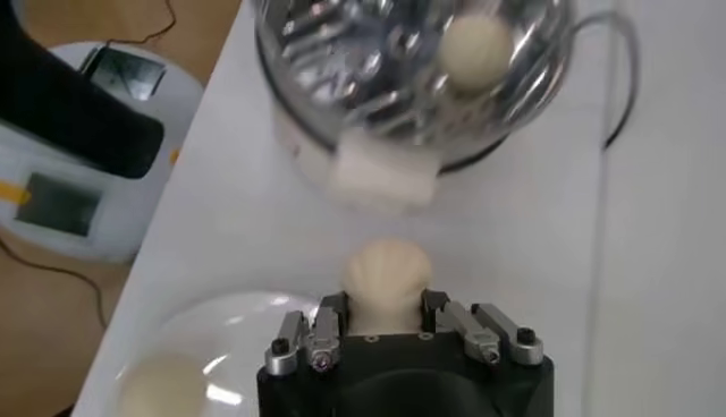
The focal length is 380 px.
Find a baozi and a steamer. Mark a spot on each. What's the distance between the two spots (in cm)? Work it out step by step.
Baozi: at (480, 45), depth: about 35.6 cm
Steamer: at (386, 68), depth: about 38.0 cm
Difference across the image: about 9.0 cm
Depth difference = 38.0 - 35.6 = 2.4 cm
Distance = sqrt(difference across the image^2 + depth difference^2) = sqrt(9.0^2 + 2.4^2) = 9.3 cm
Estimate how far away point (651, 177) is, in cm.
59.7
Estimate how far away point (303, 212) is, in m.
0.488
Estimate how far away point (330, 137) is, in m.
0.328
